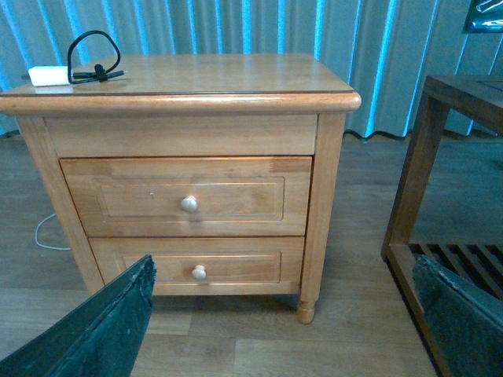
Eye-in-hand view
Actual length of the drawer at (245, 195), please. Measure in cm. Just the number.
36.7

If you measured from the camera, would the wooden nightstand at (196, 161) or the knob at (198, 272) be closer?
wooden nightstand

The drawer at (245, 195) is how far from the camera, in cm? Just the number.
48.7

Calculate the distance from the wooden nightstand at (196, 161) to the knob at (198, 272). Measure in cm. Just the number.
21.5

